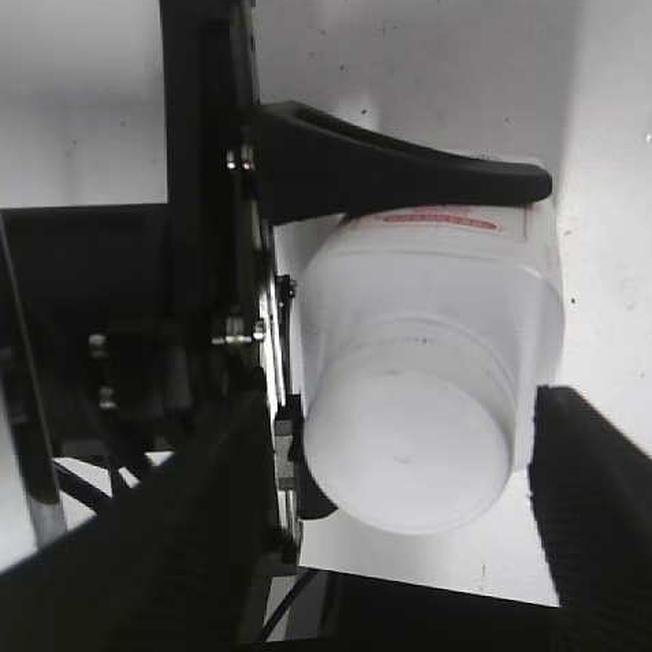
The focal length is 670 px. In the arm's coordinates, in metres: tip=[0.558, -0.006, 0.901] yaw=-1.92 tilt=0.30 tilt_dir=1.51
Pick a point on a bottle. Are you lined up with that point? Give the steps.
Bottle: pixel (429, 306)
Spot straight below the gripper: (401, 439)
Error right in the image ≈ 0.001 m
Error up in the image ≈ 0.018 m
Image right, in the arm's axes = (cos(yaw), sin(yaw)) = (cos(-1.92), sin(-1.92)) = (-0.342, -0.940)
Image up, in the arm's axes = (-sin(yaw), cos(yaw)) = (0.940, -0.342)
Move = error right × image right + error up × image up = 0.001 × (-0.342, -0.940) + 0.018 × (0.940, -0.342) = (0.017, -0.007) m
Target = tip + move = (0.558, -0.006) + (0.017, -0.007) = (0.575, -0.013) m
Distance to move = √(0.017² + (-0.007)²) = 0.018 m
Lined up (within 0.02 m)? 0.018 < 0.02, so yes
